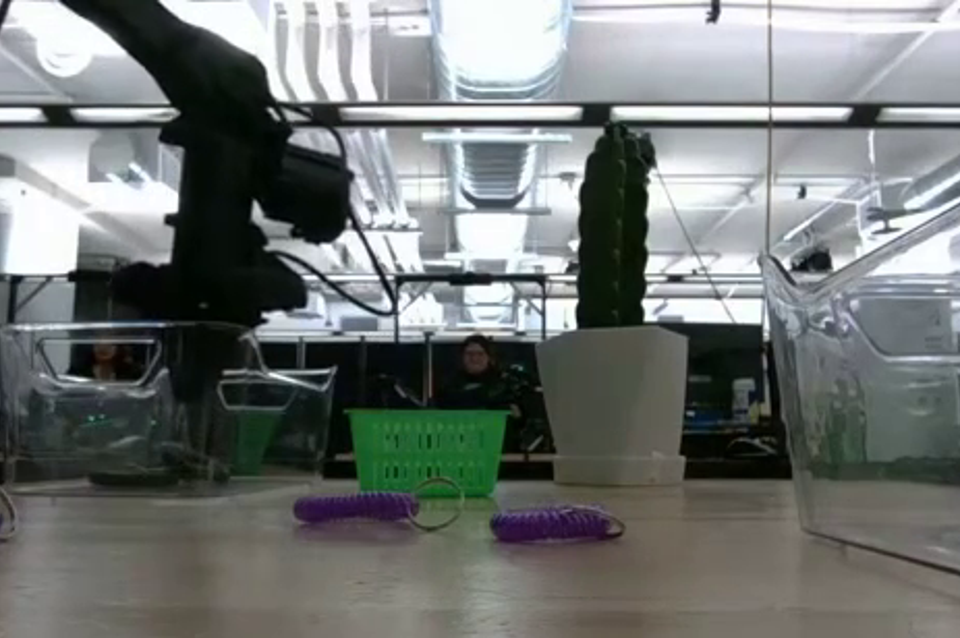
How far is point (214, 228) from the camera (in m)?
0.520
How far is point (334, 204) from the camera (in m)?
0.575
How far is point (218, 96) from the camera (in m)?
0.526
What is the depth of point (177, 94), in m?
0.542
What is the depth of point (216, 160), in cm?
52.2
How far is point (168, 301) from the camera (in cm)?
54.2
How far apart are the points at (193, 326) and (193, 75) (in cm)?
19.3
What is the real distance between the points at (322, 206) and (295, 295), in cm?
10.9
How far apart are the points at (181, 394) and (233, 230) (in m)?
0.137
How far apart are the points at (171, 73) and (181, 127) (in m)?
0.045
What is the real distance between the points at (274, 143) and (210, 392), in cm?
21.2
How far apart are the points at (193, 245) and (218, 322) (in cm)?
6.1
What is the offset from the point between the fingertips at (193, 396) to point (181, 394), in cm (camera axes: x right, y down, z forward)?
-1.2, -0.2, 0.4
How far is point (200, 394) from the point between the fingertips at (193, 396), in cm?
1.8
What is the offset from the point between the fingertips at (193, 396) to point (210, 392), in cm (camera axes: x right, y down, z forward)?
1.6, -0.4, -0.7
